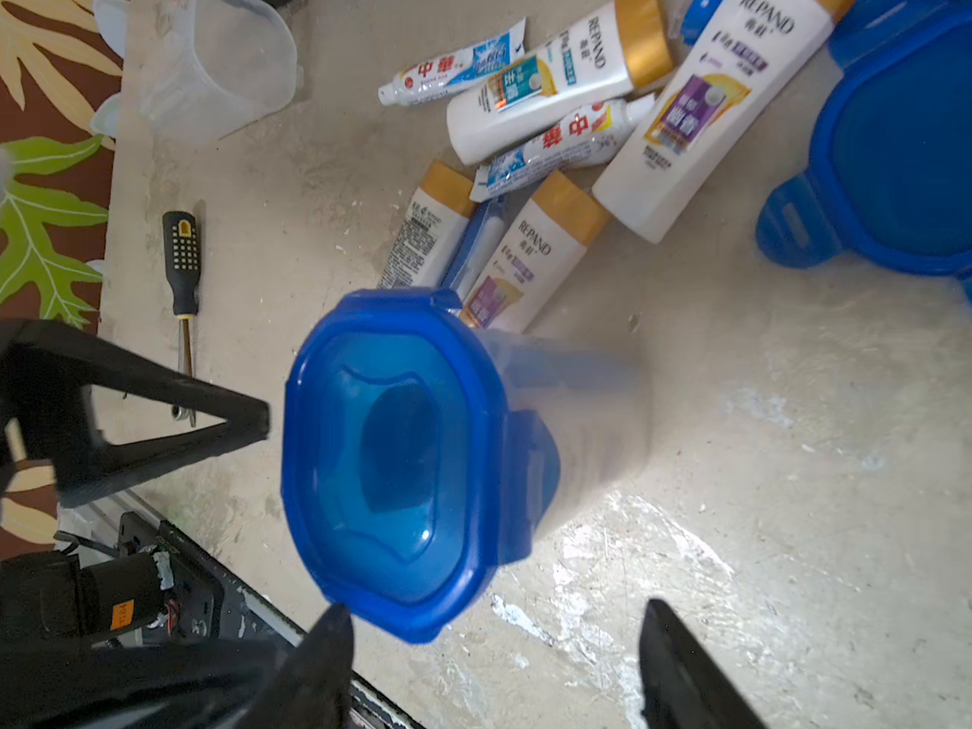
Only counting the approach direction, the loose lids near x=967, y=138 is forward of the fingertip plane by 12.5 cm.
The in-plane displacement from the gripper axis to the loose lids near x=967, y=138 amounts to 16.3 cm right and 6.9 cm up.
